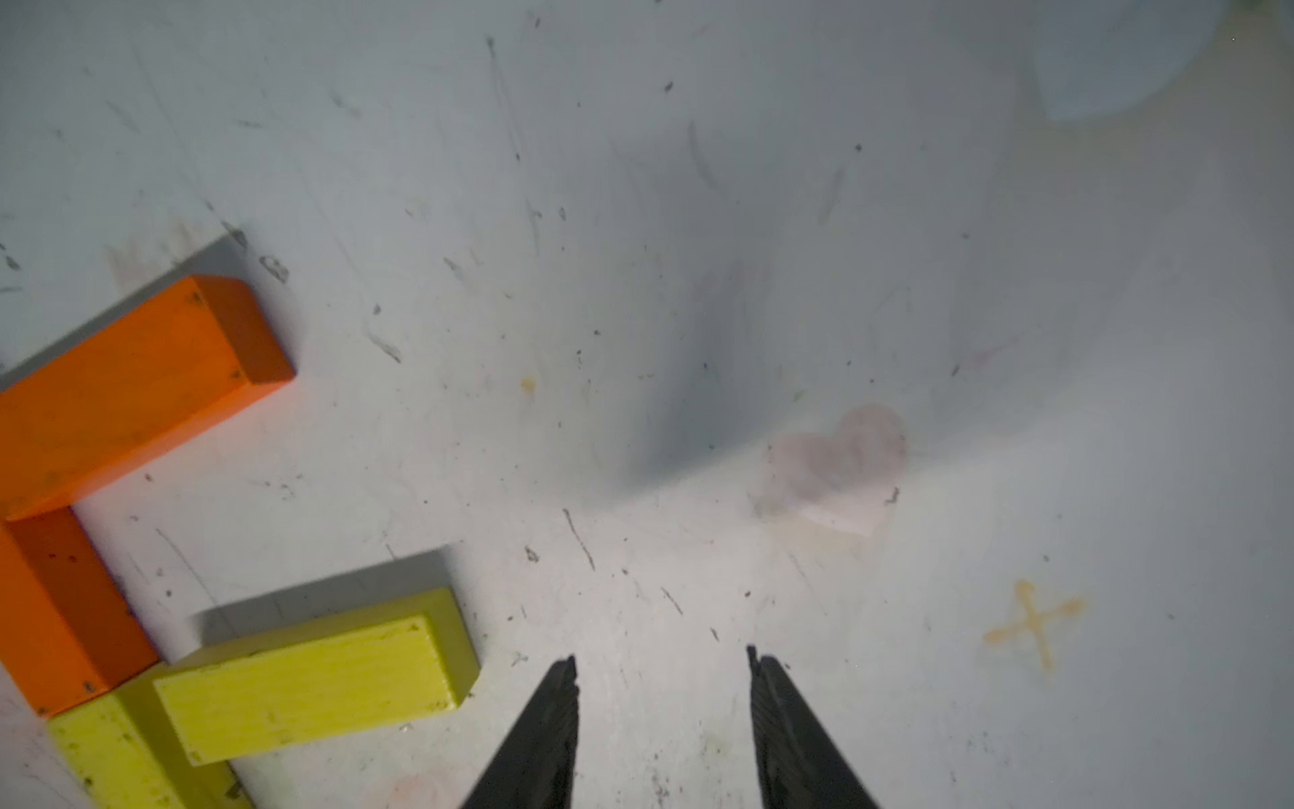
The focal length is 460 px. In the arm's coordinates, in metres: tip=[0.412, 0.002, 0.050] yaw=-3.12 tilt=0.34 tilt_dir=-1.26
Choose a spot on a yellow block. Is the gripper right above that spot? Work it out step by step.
Yellow block: at (371, 667)
Where the gripper would land: (668, 588)
Gap right in the picture ≈ -0.081 m
Gap up in the picture ≈ -0.018 m
Picture right, in the arm's axes = (cos(yaw), sin(yaw)) = (cos(-3.12), sin(-3.12)) = (-1.000, -0.022)
Picture up, in the arm's axes = (-sin(yaw), cos(yaw)) = (0.022, -1.000)
Move = gap right * picture right + gap up * picture up = -0.081 * (-1.000, -0.022) + (-0.018) * (0.022, -1.000) = (0.081, 0.020) m
New position = tip + move = (0.412, 0.002) + (0.081, 0.020) = (0.493, 0.022) m
Distance to move = sqrt(0.081^2 + 0.020^2) = 0.083 m
Lined up (within 0.02 m)? 0.083 >= 0.02, so no
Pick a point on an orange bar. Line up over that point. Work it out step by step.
Orange bar: at (186, 361)
Where the gripper would land: (668, 588)
Gap right in the picture ≈ -0.125 m
Gap up in the picture ≈ 0.061 m
Picture right, in the arm's axes = (cos(yaw), sin(yaw)) = (cos(-3.12), sin(-3.12)) = (-1.000, -0.022)
Picture up, in the arm's axes = (-sin(yaw), cos(yaw)) = (0.022, -1.000)
Move = gap right * picture right + gap up * picture up = -0.125 * (-1.000, -0.022) + 0.061 * (0.022, -1.000) = (0.126, -0.058) m
New position = tip + move = (0.412, 0.002) + (0.126, -0.058) = (0.538, -0.056) m
Distance to move = sqrt(0.126^2 + (-0.058)^2) = 0.139 m
Lined up already (within 0.02 m)? 0.139 >= 0.02, so no
